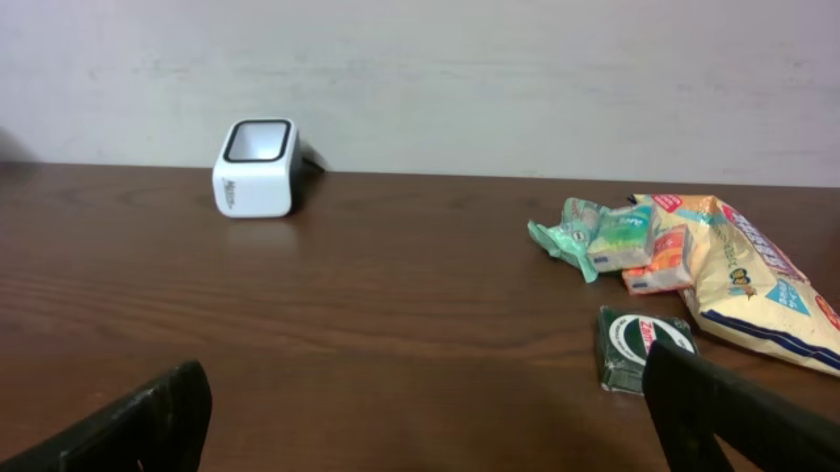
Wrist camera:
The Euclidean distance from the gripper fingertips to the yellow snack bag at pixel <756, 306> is 12.5 in.
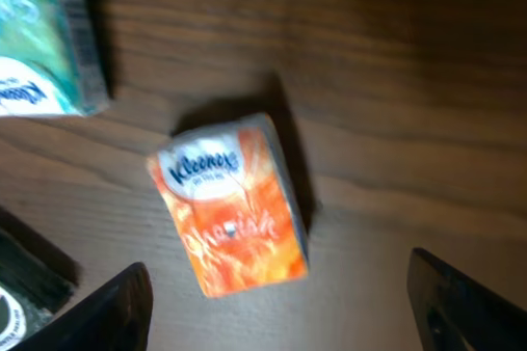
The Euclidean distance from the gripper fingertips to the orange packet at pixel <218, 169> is 2.2 in.
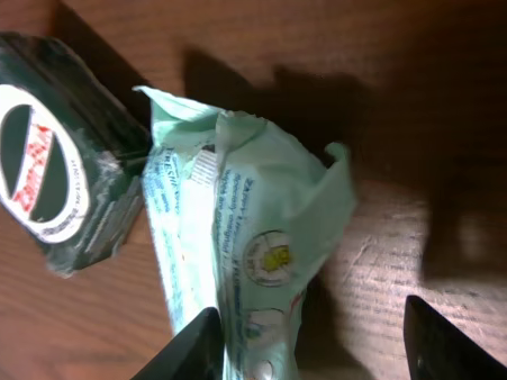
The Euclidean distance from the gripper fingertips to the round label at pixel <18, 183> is 4.6 in.
